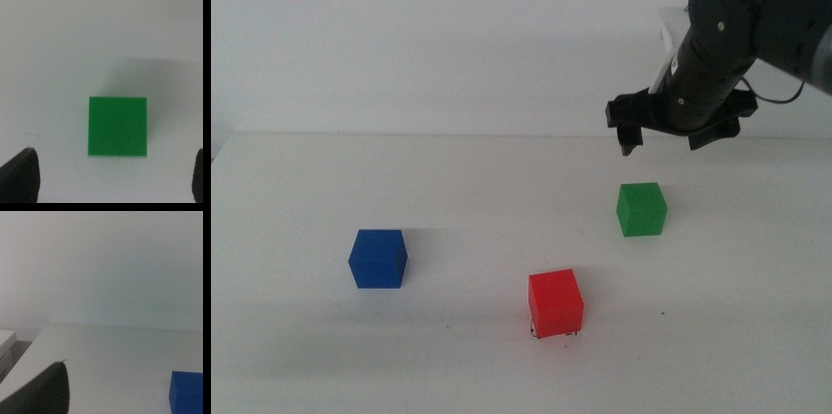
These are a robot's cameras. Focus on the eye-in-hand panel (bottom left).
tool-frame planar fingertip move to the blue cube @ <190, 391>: Right 0.07 metres, then down 0.15 metres.
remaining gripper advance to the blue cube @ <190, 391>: 0.19 metres.
